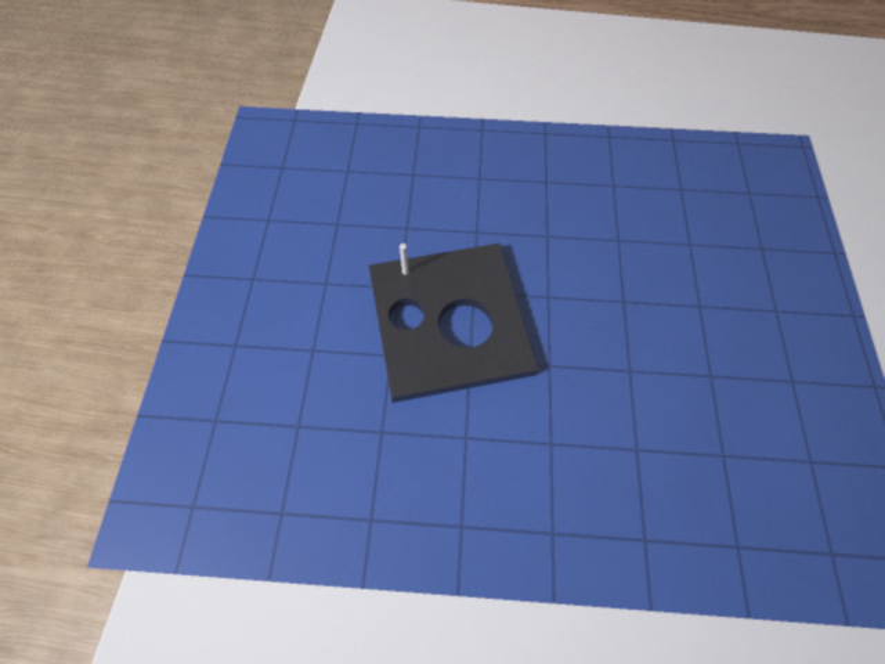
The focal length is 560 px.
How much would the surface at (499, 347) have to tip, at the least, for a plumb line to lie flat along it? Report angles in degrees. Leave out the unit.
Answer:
90
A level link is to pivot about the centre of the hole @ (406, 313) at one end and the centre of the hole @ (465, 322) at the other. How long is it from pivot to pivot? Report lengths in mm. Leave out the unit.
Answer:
42
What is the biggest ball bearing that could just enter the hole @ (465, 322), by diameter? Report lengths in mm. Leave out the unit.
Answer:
39
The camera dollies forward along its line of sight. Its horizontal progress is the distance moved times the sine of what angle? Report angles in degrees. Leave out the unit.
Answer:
27
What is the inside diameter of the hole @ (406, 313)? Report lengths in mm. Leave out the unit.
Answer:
26
